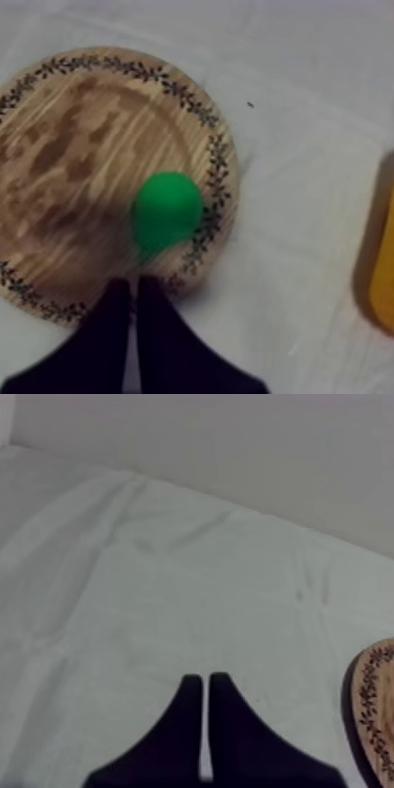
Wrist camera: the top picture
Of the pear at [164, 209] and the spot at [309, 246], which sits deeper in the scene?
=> the spot at [309, 246]
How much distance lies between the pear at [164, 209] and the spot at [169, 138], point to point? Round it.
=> 4 inches
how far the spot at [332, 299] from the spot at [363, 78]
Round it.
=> 11 inches
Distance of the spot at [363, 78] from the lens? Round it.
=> 18 inches
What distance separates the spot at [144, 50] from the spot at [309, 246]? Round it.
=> 11 inches
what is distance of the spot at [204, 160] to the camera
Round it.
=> 16 inches
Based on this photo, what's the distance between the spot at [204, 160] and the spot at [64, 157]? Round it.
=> 6 inches
